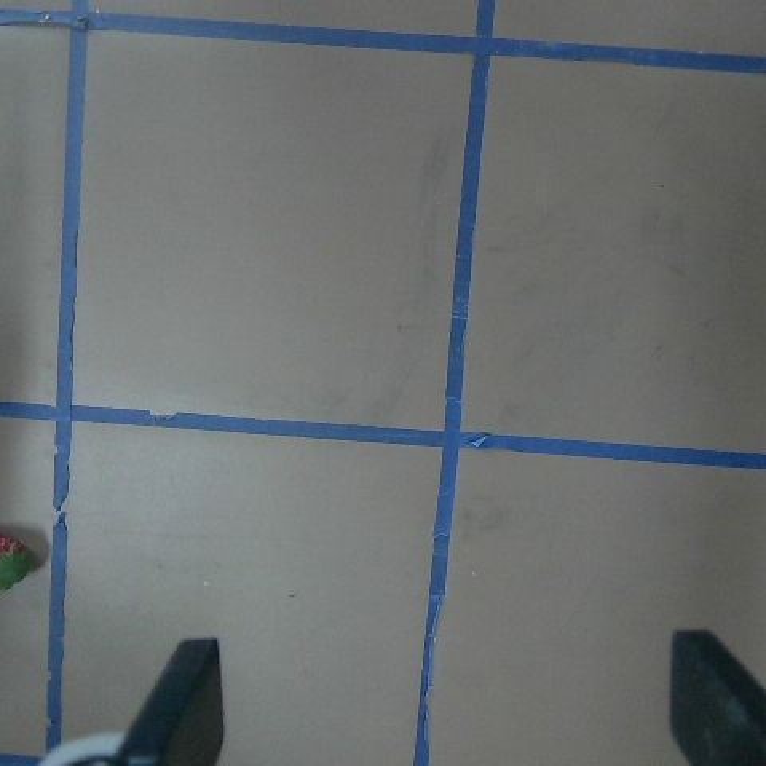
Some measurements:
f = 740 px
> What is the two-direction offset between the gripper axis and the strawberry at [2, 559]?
Left 9.8 inches; down 3.1 inches.
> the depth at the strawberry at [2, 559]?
~17.8 inches.
